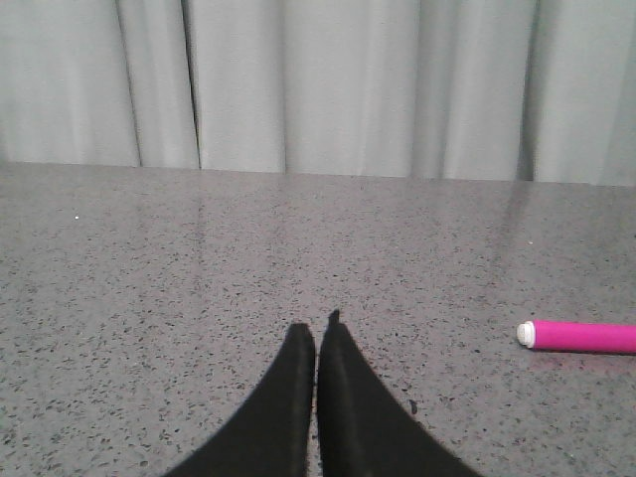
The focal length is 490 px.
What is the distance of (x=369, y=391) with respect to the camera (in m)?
0.083

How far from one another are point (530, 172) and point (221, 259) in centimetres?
44.2

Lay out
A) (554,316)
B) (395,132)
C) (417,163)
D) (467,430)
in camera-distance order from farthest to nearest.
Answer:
(417,163) > (395,132) > (554,316) > (467,430)

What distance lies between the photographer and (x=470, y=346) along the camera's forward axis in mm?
286

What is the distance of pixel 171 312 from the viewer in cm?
30.7

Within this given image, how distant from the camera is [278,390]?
0.270ft

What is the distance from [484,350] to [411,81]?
37.7 cm

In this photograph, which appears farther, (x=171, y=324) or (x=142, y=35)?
(x=142, y=35)

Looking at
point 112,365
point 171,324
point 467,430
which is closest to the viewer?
point 467,430

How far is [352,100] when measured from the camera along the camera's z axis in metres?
0.607

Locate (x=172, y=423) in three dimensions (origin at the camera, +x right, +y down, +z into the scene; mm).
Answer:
(-66, 93, 223)

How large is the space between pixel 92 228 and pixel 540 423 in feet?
1.215

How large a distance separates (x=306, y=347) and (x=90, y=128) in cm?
58.8

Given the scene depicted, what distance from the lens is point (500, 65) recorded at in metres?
0.579

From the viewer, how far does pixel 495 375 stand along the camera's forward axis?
26.3 centimetres

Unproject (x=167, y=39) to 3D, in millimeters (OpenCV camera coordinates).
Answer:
(-169, -201, 553)

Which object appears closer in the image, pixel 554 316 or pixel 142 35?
pixel 554 316

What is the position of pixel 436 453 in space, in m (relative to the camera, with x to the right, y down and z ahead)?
(0.016, 0.032, 0.066)

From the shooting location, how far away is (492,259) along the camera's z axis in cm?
39.8

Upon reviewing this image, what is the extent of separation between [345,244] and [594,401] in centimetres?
21.4

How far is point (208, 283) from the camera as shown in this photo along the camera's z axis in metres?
0.344

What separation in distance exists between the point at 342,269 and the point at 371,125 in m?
0.272

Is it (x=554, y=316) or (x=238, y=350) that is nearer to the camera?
(x=238, y=350)
